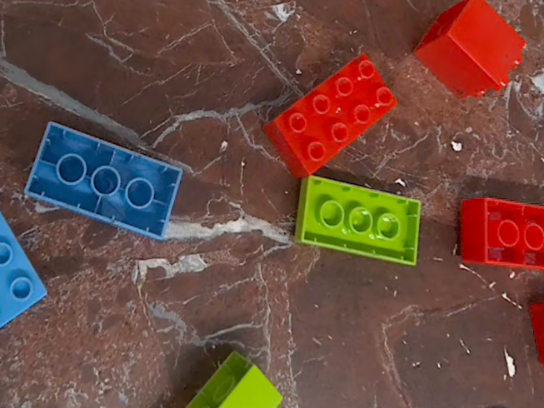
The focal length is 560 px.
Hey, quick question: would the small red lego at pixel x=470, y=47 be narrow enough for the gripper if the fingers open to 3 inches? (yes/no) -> Yes
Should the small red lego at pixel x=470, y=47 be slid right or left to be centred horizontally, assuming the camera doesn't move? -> Left
